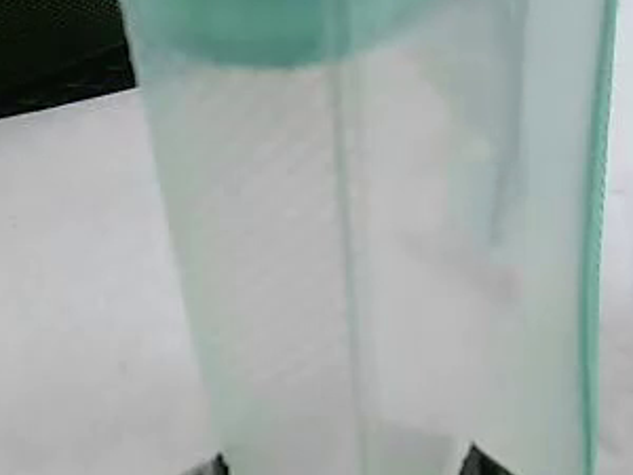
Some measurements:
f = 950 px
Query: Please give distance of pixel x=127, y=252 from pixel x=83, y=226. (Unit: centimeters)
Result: About 2.7 cm apart.
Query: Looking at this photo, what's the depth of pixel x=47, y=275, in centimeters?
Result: Close to 36.6 cm.
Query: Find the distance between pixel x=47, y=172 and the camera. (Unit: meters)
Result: Somewhere near 0.417 m.
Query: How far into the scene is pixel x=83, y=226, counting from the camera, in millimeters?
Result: About 386 mm from the camera.
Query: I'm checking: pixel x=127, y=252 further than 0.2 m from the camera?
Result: Yes
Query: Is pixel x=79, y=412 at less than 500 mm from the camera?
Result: Yes
